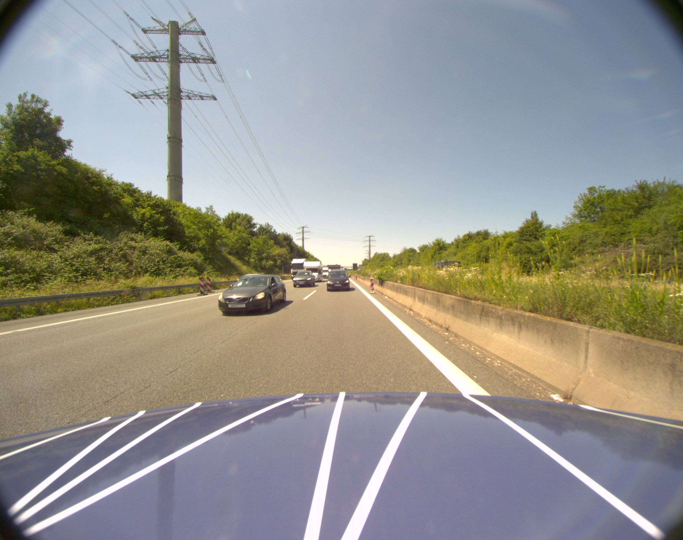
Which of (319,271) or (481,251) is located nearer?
(319,271)

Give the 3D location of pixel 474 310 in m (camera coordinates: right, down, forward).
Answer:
(2.52, 0.72, 4.58)

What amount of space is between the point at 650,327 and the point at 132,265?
2806cm

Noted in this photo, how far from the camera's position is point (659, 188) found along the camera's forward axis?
23.5 meters

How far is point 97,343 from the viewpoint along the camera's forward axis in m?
6.05

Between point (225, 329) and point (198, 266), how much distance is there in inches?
960

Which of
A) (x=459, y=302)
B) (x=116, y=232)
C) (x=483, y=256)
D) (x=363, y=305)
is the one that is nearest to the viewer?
(x=459, y=302)

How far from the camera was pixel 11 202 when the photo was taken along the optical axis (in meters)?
17.6

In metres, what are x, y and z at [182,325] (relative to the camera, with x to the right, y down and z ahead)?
(-5.29, 1.73, 7.91)

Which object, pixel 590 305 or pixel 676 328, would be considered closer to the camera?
pixel 676 328

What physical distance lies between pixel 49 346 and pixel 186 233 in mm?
30492

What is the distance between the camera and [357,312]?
9.26m

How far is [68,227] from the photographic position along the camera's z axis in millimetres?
18349

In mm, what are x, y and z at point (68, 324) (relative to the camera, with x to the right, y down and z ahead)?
(-9741, 1840, 8505)

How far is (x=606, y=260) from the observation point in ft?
75.7

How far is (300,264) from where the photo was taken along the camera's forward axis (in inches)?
1773

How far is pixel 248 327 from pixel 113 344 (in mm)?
3111

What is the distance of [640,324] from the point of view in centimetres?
250

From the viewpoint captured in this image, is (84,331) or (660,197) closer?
(84,331)

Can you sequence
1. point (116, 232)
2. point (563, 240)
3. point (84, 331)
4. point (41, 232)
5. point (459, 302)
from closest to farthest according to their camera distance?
point (459, 302) < point (84, 331) < point (41, 232) < point (116, 232) < point (563, 240)

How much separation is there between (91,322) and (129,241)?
1786 cm

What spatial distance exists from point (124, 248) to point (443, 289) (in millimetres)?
26502

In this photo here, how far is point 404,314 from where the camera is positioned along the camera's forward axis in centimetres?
876
